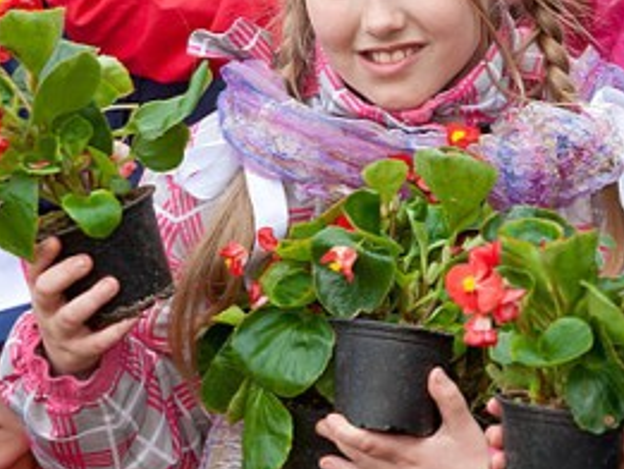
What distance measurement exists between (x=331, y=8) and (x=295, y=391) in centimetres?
83

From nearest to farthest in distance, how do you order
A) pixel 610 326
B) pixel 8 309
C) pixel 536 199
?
pixel 610 326 → pixel 536 199 → pixel 8 309

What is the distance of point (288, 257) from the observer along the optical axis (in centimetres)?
593

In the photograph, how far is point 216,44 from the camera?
690 cm

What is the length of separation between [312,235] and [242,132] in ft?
1.96

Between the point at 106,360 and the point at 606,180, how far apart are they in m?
0.72

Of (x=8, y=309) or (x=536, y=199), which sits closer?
(x=536, y=199)

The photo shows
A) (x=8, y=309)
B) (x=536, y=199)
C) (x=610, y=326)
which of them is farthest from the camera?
(x=8, y=309)

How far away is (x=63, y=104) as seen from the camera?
236 inches

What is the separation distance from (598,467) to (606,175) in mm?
988

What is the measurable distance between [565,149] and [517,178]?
9 cm

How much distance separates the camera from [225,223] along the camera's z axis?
6.54m

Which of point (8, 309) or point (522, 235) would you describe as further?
point (8, 309)

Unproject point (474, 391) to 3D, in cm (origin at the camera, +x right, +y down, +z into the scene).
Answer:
(21, 20, 613)

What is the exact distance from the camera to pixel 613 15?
7.91 m

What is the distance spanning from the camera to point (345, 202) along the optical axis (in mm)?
6014

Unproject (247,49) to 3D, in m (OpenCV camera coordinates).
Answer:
(-0.09, -0.27, 6.97)

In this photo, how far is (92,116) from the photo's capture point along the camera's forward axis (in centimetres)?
606

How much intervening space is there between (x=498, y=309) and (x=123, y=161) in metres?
0.92

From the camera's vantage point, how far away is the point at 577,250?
5350 millimetres

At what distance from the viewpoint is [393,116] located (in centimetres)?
660

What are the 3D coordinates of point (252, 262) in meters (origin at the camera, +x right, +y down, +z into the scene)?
(-0.08, 0.04, 6.35)
